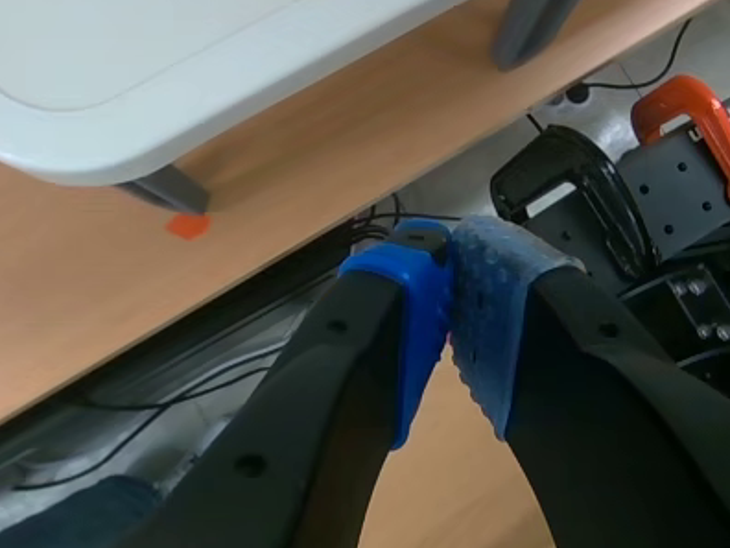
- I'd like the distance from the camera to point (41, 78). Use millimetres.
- Close to 255 mm.
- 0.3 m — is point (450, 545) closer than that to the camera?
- no
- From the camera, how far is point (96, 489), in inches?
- 42.0 in from the camera.
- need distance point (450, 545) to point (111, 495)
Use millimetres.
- It's about 739 mm.
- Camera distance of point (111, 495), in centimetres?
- It's about 105.3 cm away.
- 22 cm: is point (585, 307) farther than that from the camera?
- no
